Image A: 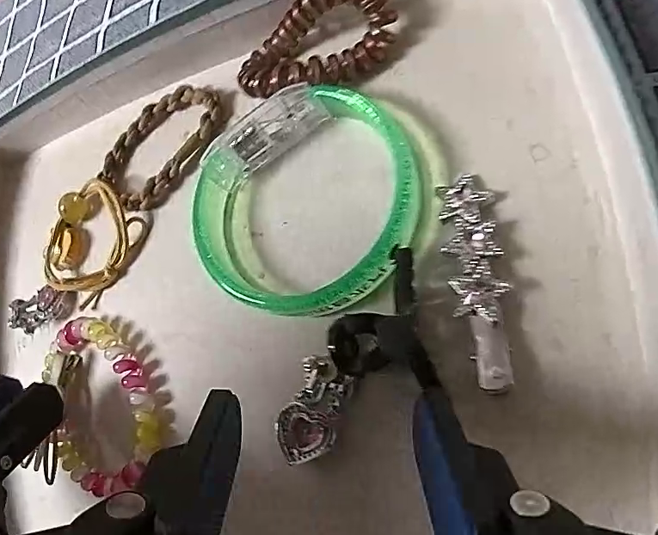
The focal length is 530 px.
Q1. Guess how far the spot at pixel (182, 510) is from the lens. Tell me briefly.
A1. About 7.7 centimetres.

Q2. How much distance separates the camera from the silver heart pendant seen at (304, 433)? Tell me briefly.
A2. Estimated at 15.3 centimetres.

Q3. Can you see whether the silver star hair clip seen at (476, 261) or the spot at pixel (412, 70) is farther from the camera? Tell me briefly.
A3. The spot at pixel (412, 70), I'd say.

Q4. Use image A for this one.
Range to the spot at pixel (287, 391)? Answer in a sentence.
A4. It's about 16.3 centimetres away.

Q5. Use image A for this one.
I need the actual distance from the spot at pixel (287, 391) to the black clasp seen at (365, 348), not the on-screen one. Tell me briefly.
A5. About 3.4 centimetres, straight-line.

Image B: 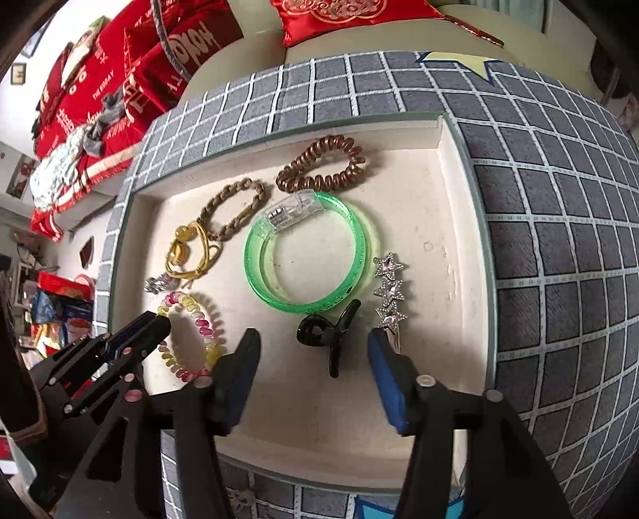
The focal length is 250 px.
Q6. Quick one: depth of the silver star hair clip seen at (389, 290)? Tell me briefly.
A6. Roughly 12.9 centimetres from the viewpoint.

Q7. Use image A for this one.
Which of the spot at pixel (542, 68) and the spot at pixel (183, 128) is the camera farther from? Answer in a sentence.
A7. The spot at pixel (183, 128) is more distant.

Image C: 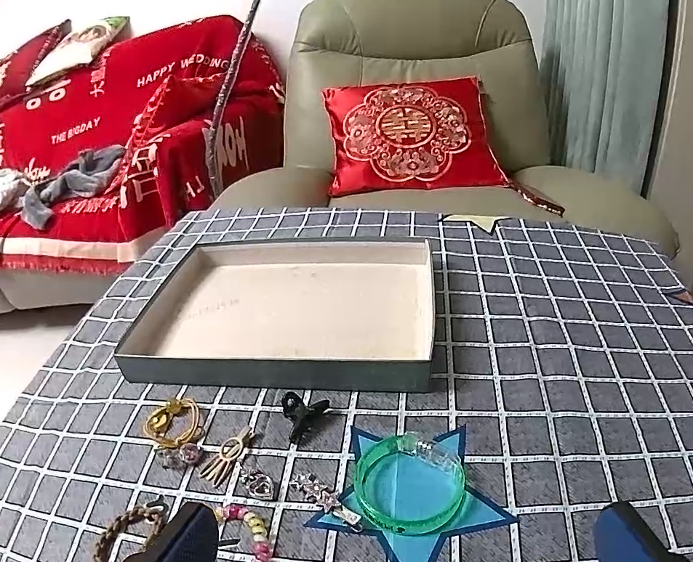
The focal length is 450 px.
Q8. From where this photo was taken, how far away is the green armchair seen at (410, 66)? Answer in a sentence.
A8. I'd estimate 122.9 centimetres.

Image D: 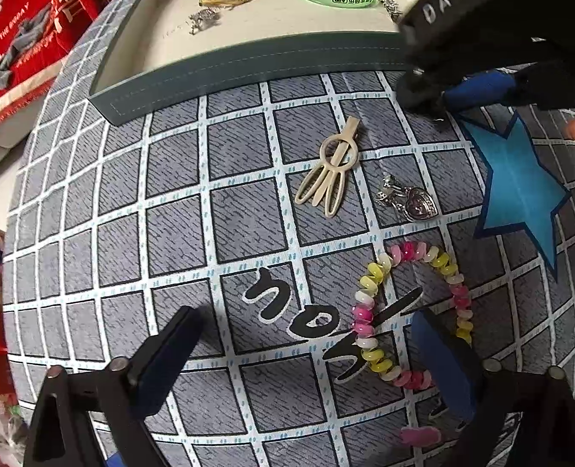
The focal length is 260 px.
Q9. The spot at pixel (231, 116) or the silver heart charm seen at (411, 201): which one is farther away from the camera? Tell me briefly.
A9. The spot at pixel (231, 116), by depth.

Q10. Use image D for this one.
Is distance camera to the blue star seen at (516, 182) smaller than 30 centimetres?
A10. Yes.

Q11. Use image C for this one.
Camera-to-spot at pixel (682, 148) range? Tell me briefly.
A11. Roughly 91.2 centimetres.

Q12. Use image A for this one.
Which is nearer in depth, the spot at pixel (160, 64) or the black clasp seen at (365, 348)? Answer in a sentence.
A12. The black clasp seen at (365, 348) sits closer.

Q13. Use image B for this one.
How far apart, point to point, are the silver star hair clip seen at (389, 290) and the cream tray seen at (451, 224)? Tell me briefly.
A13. Roughly 5.9 centimetres.

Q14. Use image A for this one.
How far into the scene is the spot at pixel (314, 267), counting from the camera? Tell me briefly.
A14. Close to 16.9 centimetres.

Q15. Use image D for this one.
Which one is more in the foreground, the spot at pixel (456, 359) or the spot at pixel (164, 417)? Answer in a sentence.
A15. That's the spot at pixel (456, 359).

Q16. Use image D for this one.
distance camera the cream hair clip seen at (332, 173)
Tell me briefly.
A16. Roughly 12.7 centimetres from the viewpoint.

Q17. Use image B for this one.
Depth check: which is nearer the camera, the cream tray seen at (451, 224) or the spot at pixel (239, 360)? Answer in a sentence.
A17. The closer one is the spot at pixel (239, 360).

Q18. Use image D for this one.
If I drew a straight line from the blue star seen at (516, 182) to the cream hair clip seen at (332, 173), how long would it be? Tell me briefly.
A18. Approximately 13.3 centimetres.

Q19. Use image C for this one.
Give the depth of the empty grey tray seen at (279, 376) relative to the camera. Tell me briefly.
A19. About 36.6 centimetres.

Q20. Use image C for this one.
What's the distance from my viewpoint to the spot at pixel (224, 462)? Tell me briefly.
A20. Estimated at 31.0 centimetres.

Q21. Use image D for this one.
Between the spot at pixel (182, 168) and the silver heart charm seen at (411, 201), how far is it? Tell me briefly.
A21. Straight line: 12.3 centimetres.

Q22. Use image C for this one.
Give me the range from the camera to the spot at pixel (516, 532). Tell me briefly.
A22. About 24.2 centimetres from the camera.

